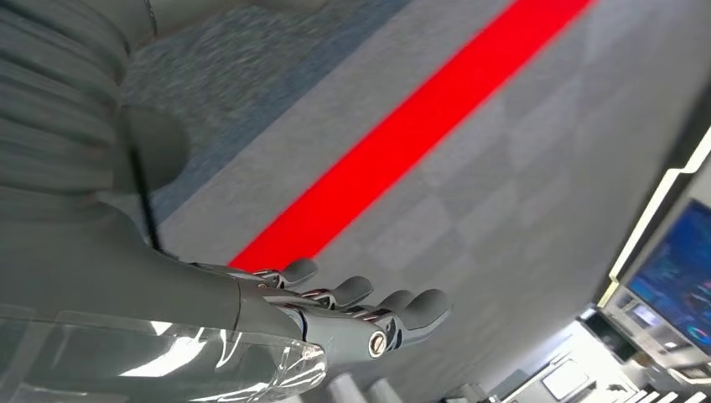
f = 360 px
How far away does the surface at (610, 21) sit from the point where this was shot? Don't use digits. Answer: one hundred seventy-two centimetres
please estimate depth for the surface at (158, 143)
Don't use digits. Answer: one hundred one centimetres
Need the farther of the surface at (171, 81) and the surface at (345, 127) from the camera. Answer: the surface at (345, 127)
